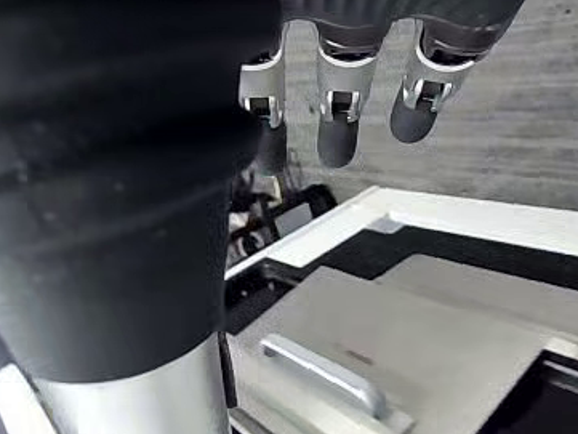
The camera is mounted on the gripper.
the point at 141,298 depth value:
2.4 inches.
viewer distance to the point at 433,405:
16.4 inches.
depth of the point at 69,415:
2.6 inches.
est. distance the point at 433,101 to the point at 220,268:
5.1 inches.
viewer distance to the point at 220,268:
2.7 inches.
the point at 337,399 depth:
17.1 inches.
